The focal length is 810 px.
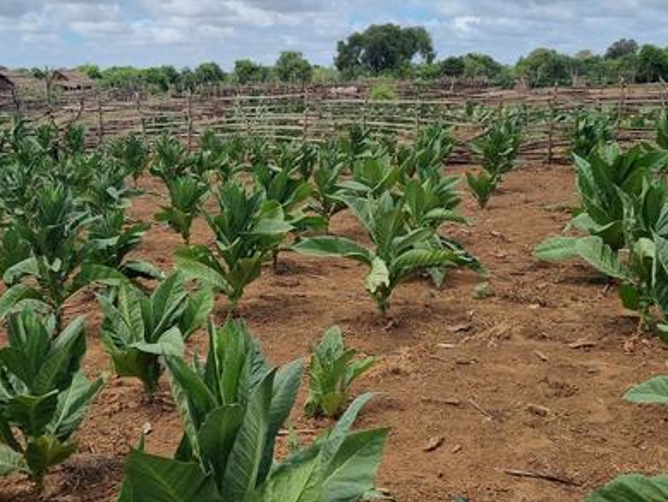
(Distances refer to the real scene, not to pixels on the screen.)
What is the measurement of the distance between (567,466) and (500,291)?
3.15 metres

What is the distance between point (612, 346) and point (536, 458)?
1.79 m

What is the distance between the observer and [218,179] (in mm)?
13451

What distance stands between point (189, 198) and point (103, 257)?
198 cm

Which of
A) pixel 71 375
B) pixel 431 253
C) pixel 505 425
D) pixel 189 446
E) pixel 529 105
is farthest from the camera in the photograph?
pixel 529 105

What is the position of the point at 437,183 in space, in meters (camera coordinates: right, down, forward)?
(1.04, -0.69, 8.14)

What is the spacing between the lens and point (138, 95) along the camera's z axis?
78.4 ft

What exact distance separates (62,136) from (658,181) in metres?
18.9

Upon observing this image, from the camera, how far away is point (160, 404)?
440cm

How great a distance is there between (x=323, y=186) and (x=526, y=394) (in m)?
4.84

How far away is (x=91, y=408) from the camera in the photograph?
14.4ft

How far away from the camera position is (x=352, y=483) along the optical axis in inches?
77.3

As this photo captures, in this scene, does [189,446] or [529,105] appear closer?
[189,446]

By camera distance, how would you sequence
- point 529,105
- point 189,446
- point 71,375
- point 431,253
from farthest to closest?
point 529,105 → point 431,253 → point 71,375 → point 189,446

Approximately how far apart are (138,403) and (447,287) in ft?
10.4

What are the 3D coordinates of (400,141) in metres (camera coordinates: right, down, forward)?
(1.67, -2.72, 20.05)

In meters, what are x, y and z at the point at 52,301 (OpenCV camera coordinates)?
(-2.02, 0.36, 5.80)

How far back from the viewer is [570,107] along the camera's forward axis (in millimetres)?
22608

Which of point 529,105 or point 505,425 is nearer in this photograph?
point 505,425

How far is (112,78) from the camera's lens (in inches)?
2890

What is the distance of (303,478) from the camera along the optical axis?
1.66m

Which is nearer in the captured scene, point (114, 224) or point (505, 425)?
point (505, 425)

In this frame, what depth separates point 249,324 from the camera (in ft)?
19.4
